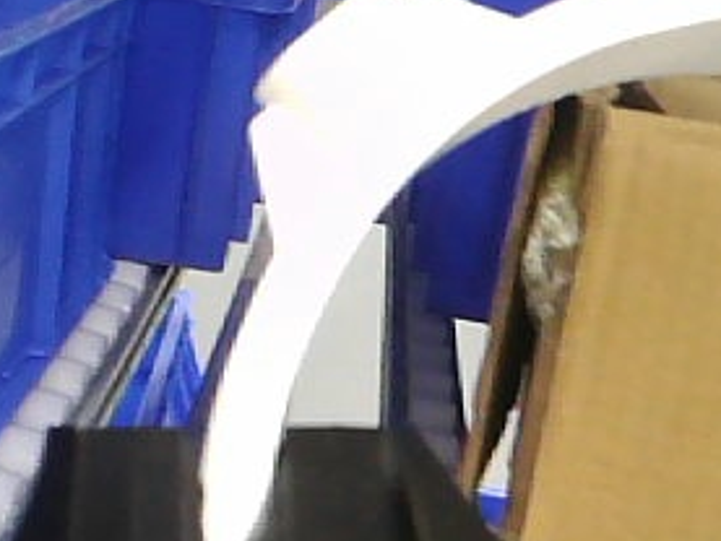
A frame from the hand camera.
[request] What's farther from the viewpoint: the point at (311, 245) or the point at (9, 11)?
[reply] the point at (9, 11)
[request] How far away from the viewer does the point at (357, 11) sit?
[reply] 161 millimeters
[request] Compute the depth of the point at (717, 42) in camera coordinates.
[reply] 121 millimeters
